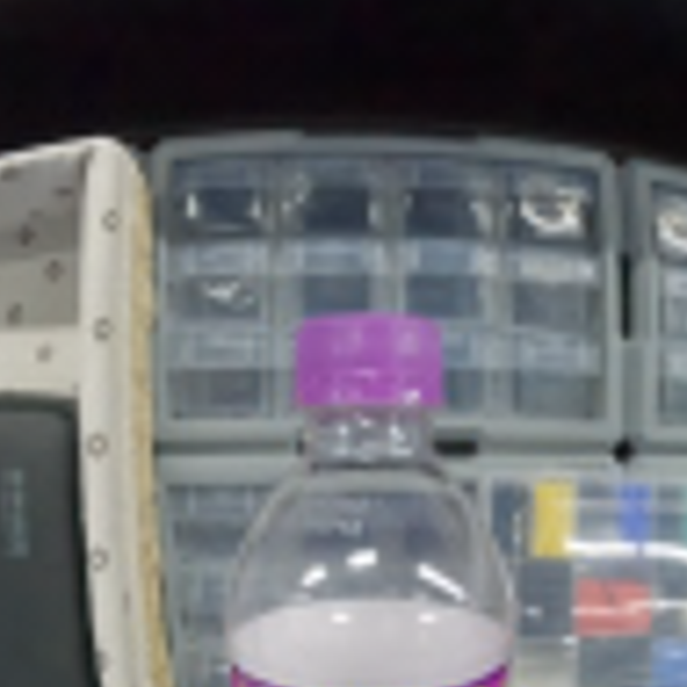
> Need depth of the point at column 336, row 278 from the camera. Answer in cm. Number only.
34.6
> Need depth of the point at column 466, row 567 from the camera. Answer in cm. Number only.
9.9
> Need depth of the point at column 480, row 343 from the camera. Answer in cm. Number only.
34.3
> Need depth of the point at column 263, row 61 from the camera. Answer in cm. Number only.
37.7
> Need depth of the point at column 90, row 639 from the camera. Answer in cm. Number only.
24.5
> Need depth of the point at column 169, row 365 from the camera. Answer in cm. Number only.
34.1
